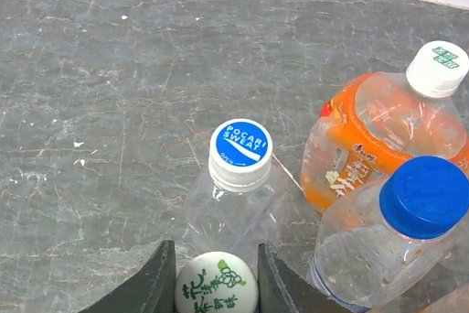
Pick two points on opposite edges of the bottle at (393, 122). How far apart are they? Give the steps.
Actual span ≈ 12.1 cm
Opposite edges: (305, 145), (455, 107)
Span in the image = √((455 − 305)² + (145 − 107)²) = 155 px
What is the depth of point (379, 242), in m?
0.17
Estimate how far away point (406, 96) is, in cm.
24.8
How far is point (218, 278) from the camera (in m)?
0.14
